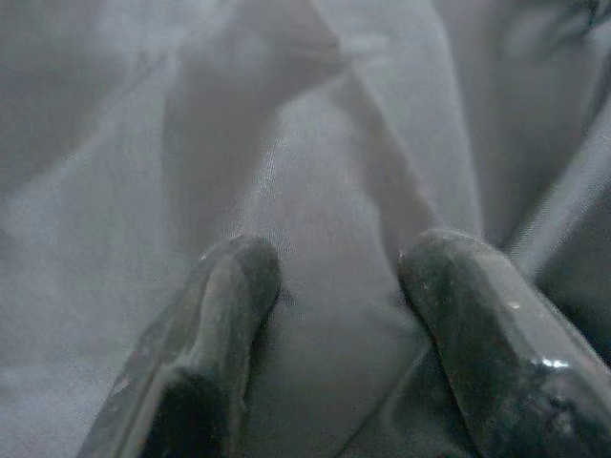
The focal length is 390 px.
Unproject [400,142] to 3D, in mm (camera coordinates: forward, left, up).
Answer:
(125, -29, 28)

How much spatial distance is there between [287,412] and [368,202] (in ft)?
0.20

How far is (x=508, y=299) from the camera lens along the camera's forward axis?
61 mm

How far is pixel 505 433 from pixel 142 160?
11.5 centimetres

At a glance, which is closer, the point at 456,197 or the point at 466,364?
the point at 466,364

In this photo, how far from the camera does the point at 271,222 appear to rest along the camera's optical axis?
11.5 centimetres

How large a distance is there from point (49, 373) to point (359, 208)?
0.09 metres

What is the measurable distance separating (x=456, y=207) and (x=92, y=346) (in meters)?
0.10

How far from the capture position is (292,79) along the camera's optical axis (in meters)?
0.14

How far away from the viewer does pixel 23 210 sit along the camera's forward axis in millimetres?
106

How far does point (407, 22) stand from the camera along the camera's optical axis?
14.4 centimetres

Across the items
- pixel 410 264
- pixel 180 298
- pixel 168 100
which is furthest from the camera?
pixel 168 100

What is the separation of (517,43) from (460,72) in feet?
0.09

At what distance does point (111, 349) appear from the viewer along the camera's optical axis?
0.09 m

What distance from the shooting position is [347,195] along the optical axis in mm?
118

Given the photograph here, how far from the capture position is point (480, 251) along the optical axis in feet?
0.24

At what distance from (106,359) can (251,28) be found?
0.12 metres

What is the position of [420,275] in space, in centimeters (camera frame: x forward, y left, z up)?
(8.7, -2.5, -1.1)

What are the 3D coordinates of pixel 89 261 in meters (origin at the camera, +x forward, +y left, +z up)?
(0.103, 0.059, -0.009)

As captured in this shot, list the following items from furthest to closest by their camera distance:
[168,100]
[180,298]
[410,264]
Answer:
[168,100] > [410,264] > [180,298]

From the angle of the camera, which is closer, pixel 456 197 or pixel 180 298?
pixel 180 298

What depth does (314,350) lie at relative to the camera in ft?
0.30

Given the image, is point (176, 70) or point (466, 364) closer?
point (466, 364)
